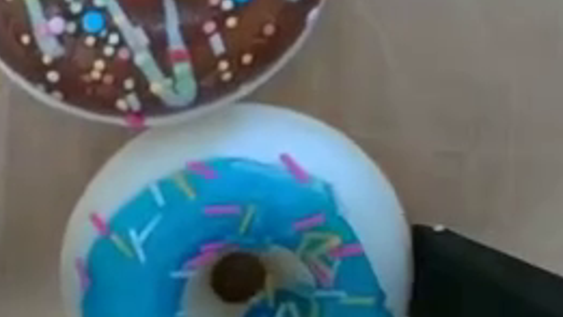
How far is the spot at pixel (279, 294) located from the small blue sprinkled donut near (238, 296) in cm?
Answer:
0.7 centimeters.
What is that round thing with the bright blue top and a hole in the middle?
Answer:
It looks like a donut, perhaps a toy one, with blue icing.
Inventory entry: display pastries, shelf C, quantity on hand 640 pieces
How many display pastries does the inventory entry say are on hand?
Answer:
640 pieces
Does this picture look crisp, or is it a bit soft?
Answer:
soft and blurry
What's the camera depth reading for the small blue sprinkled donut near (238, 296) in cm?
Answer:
10.3 centimeters.
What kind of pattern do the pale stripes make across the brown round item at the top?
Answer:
a zigzag drizzle
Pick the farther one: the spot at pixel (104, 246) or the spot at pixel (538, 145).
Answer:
The spot at pixel (538, 145).
